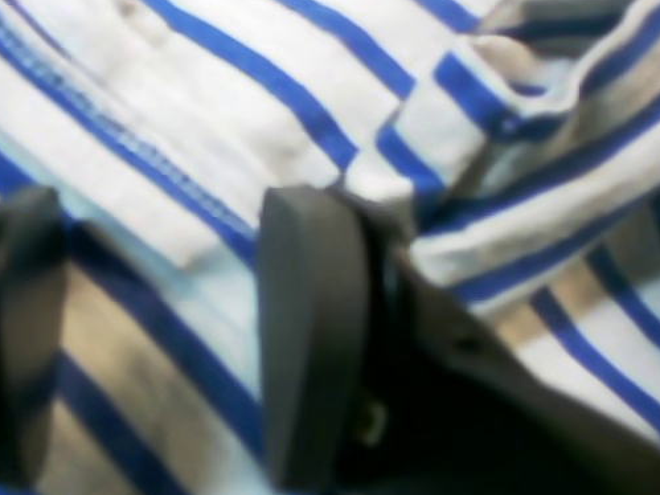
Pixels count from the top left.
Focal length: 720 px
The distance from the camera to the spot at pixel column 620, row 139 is 16cm.
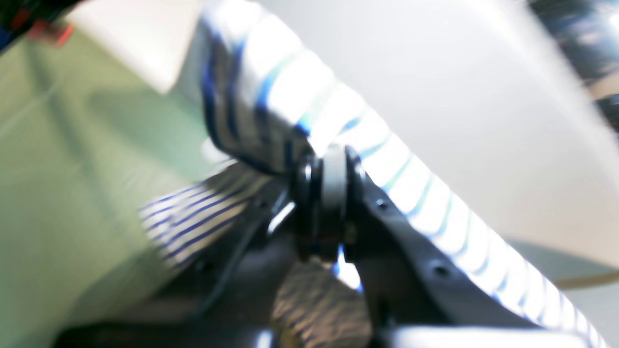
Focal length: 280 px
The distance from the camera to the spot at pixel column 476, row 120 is 35cm.
